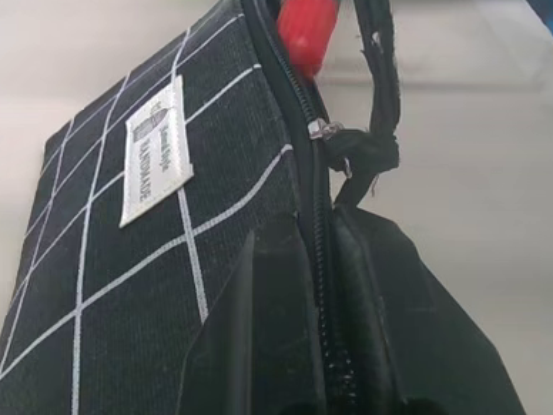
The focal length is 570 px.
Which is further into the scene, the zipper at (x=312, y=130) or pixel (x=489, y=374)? It's the zipper at (x=312, y=130).
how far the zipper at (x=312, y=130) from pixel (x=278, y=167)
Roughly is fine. Looks like 10 mm.
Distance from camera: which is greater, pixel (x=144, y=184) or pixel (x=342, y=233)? Pixel (x=144, y=184) is further.
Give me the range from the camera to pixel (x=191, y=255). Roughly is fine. About 129 mm.
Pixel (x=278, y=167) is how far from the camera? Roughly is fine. 115 mm, roughly.
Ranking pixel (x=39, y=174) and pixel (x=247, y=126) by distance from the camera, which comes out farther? Pixel (x=39, y=174), I'd say.
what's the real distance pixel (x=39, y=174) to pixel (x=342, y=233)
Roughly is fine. ~236 mm
